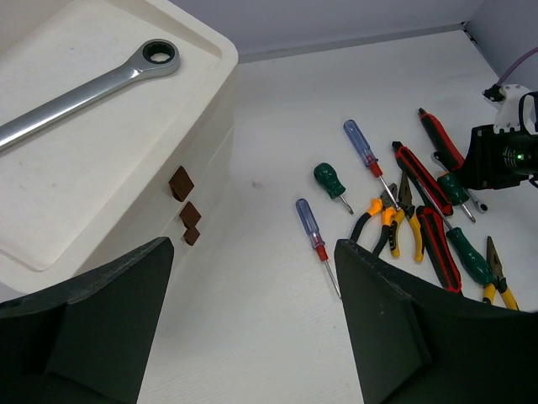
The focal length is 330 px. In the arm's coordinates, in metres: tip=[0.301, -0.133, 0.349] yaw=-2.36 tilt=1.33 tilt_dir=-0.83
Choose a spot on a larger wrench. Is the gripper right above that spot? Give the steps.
Larger wrench: at (155, 59)
Going straight down, the gripper lands at: (224, 324)
Offset right in the image ≈ -0.086 m
Offset up in the image ≈ 0.206 m
Image right, in the arm's axes = (cos(yaw), sin(yaw)) = (cos(-2.36), sin(-2.36)) = (-0.710, -0.704)
Image up, in the arm's axes = (-sin(yaw), cos(yaw)) = (0.704, -0.710)
Move = offset right × image right + offset up × image up = -0.086 × (-0.710, -0.704) + 0.206 × (0.704, -0.710) = (0.206, -0.086) m
Target = tip + move = (0.301, -0.133) + (0.206, -0.086) = (0.507, -0.219) m
Length of the move = √(0.206² + (-0.086)²) = 0.223 m
Lined up (within 0.02 m)? 0.223 ≥ 0.02, so no
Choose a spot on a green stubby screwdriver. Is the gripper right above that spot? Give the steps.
Green stubby screwdriver: at (325, 176)
Going straight down, the gripper lands at: (224, 324)
Offset right in the image ≈ 0.148 m
Offset up in the image ≈ 0.224 m
Image right, in the arm's axes = (cos(yaw), sin(yaw)) = (cos(-2.36), sin(-2.36)) = (-0.710, -0.704)
Image up, in the arm's axes = (-sin(yaw), cos(yaw)) = (0.704, -0.710)
Move = offset right × image right + offset up × image up = 0.148 × (-0.710, -0.704) + 0.224 × (0.704, -0.710) = (0.053, -0.263) m
Target = tip + move = (0.301, -0.133) + (0.053, -0.263) = (0.354, -0.396) m
Length of the move = √(0.053² + (-0.263)²) = 0.268 m
Lined up (within 0.02 m)? 0.268 ≥ 0.02, so no
